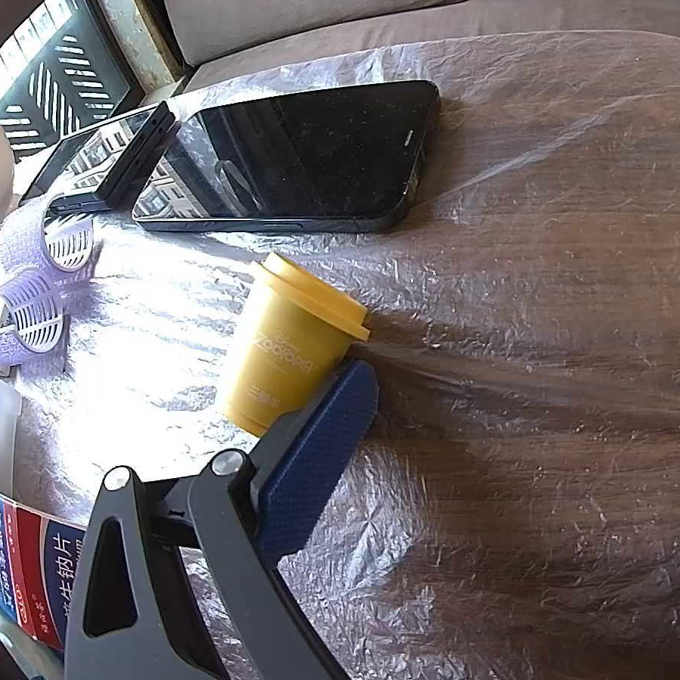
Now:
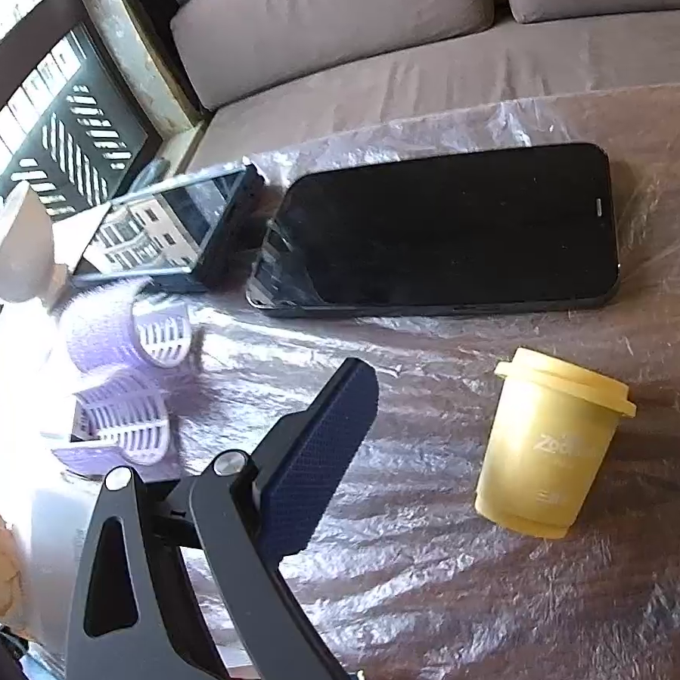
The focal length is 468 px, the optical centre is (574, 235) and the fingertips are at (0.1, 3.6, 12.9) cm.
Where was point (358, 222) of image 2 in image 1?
[223, 148]
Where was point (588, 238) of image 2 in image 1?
[385, 164]
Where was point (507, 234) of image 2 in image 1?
[324, 159]
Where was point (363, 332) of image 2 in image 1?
[206, 245]
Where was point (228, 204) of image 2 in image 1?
[136, 135]
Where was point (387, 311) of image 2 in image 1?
[220, 225]
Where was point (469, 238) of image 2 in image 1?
[294, 162]
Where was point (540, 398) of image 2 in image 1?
[269, 301]
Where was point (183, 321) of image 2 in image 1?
[88, 236]
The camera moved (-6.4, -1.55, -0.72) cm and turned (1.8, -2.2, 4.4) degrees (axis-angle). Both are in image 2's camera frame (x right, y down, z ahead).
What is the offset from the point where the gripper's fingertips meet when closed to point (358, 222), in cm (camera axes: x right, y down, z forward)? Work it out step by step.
In image 1: (223, 148)
Lens distortion: too large to triangulate
Depth ~ 17.5 cm
Right of the camera ~ -8.7 cm
Down from the camera ~ -0.5 cm
From the fingertips = (right, down, depth) - fingertips = (-8.7, -0.5, 17.5) - (0.1, 3.6, 12.9) = (-8.8, -4.1, 4.6) cm
Would the fingertips close on that exact spot? no
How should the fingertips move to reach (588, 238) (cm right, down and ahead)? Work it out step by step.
In image 1: (385, 164)
Lens distortion: small
Corrected for the turn = (385, 164) rotated by (-1.8, 2.2, -4.4) degrees = (402, 194)
Disparity in x = 402 - 588 = -186 px
Pixels from centre = 402 - 574 = -172 px
Depth = (focal length * move right - pixels from centre * move ahead) / disparity = (468 * (-6.4) - (-172) * (-0.72)) / (-186) = (-2995.2 - 123.84) / (-186) = -3119.04 / (-186) = 16.8 cm
Right of the camera = (x - centre x) * depth / focal length = (588 - 574) * 16.8 / 468 = 0.5 cm
Down from the camera = (y - centre y) * depth / focal length = (238 - 235) * 16.8 / 468 = 0.1 cm
From the fingertips = (right, down, depth) - fingertips = (0.5, 0.1, 16.8) - (0.1, 3.6, 12.9) = (0.4, -3.5, 3.9) cm
Would the fingertips close on that exact spot? no
